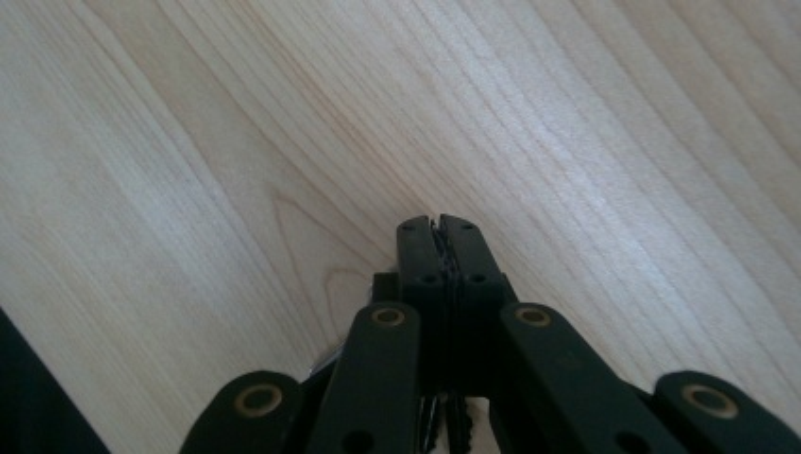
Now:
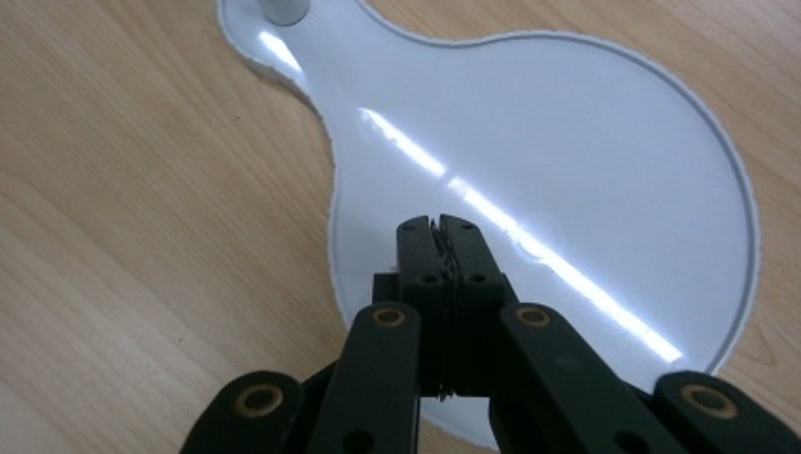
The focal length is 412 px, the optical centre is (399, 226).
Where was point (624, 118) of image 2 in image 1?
out of view
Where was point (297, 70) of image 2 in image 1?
out of view
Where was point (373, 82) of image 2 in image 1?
out of view
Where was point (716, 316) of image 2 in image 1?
out of view
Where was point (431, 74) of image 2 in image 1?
out of view
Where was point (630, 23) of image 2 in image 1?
out of view
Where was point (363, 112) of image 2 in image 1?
out of view
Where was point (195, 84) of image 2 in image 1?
out of view
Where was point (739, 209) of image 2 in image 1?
out of view
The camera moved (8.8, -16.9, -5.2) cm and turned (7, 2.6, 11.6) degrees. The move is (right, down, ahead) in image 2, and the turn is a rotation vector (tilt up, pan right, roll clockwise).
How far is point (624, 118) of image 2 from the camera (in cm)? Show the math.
Match in image 1: out of view, so can't triangulate
Depth: about 16.6 cm
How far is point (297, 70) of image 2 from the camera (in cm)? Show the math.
Match in image 1: out of view, so can't triangulate
Depth: about 17.0 cm
